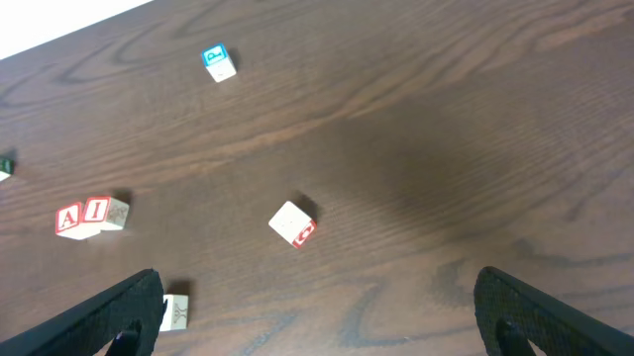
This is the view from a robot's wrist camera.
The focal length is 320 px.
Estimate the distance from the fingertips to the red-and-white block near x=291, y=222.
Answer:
20.7cm
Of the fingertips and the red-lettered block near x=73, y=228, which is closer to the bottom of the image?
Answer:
the fingertips
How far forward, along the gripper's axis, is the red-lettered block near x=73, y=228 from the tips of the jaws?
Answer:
21.8cm
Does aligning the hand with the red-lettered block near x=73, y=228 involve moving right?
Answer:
no
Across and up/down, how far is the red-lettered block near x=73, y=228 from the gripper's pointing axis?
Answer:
left by 26.4cm and down by 12.5cm
